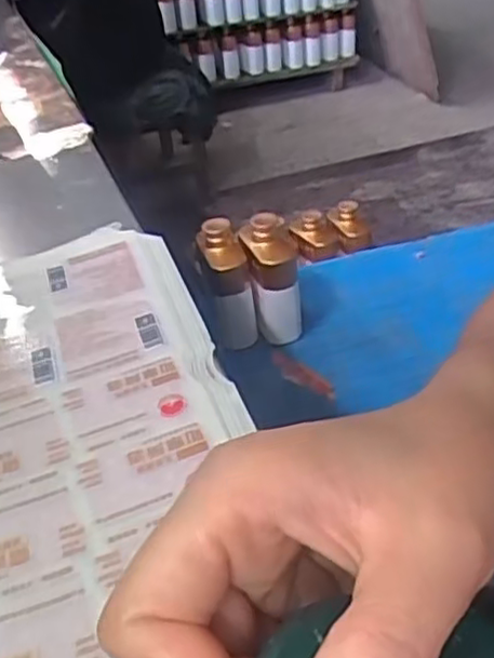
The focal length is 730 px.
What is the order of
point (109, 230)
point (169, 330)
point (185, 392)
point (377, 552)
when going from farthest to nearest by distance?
point (109, 230), point (169, 330), point (185, 392), point (377, 552)

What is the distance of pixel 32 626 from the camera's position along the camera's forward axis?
336mm

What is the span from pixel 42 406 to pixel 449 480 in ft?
1.14

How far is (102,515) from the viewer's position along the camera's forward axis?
1.255 feet

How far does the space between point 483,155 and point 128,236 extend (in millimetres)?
1593

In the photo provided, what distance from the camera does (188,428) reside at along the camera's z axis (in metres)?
0.42

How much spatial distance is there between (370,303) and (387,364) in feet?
0.48

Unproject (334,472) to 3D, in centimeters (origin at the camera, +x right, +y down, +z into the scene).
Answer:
(1.9, 3.2, 15.9)

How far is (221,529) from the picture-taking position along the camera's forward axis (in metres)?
0.15

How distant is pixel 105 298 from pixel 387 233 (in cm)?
123.0

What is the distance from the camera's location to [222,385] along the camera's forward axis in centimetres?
44.9

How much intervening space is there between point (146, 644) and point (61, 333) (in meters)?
0.40

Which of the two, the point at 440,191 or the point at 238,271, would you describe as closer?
the point at 238,271

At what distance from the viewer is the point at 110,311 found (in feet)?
1.75

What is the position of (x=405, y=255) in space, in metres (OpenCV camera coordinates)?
(0.267, -0.123, 1.220)

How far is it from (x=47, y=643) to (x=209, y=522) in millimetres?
220

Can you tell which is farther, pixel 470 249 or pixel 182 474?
pixel 470 249

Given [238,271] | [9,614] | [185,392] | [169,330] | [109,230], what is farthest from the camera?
[238,271]

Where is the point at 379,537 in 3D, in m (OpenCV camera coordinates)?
(0.028, 0.044, 0.151)

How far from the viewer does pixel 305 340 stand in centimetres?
104.9

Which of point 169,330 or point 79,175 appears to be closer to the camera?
point 169,330

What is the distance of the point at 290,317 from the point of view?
1.04m

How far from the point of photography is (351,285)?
115.0 centimetres
